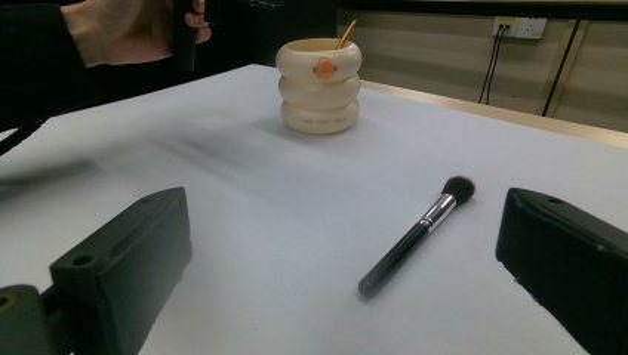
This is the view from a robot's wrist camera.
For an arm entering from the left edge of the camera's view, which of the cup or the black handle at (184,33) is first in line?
The black handle
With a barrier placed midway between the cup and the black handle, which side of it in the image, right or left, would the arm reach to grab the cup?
Right
